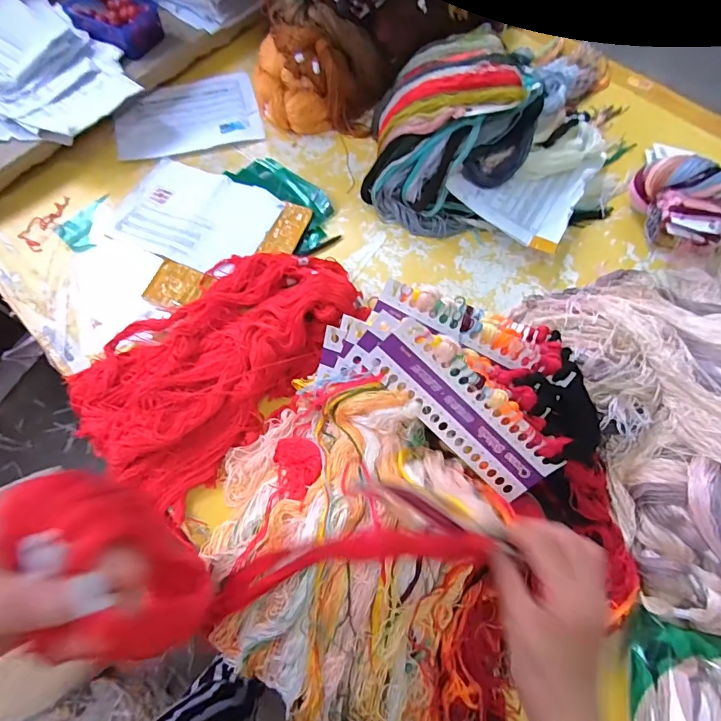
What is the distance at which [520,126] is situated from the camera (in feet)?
2.32

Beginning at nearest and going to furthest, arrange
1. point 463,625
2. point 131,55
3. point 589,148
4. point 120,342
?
point 463,625
point 120,342
point 589,148
point 131,55

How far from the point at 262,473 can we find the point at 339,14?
2.657 ft

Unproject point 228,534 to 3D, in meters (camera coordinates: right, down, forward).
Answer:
(-0.170, 0.223, 0.562)

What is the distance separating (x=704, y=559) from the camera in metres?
0.55

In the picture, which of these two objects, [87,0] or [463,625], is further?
[87,0]

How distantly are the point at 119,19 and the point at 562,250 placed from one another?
99.1 centimetres

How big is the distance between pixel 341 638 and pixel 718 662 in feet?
1.40

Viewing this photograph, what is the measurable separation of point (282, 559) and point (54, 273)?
0.62m

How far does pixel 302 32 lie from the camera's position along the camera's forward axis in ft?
2.55

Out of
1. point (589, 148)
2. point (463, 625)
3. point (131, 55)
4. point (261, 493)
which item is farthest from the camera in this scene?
point (131, 55)

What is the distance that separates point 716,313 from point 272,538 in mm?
713

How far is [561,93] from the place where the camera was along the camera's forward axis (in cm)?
72.9

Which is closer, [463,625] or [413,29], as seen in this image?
[463,625]

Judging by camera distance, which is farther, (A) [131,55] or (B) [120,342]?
(A) [131,55]

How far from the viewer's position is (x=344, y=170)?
2.769 ft

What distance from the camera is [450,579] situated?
20.27 inches

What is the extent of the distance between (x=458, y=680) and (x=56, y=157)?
3.512 ft

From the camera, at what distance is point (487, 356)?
52.0cm

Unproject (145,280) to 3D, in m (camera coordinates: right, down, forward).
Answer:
(-0.362, -0.135, 0.736)

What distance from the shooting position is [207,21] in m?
0.94

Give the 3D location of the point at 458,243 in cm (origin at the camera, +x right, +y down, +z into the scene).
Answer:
(17.2, -20.5, 76.6)

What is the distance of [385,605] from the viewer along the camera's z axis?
485 millimetres
